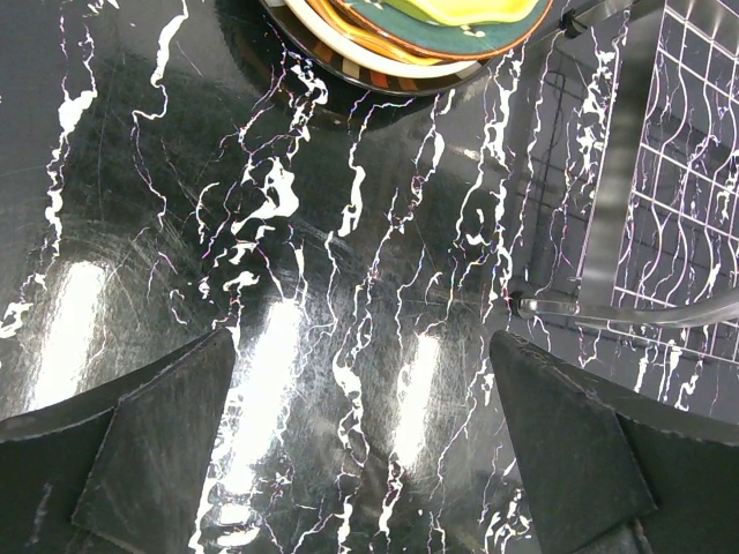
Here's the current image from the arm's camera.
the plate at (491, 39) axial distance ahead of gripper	21 cm.
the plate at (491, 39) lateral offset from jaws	7 cm to the right.
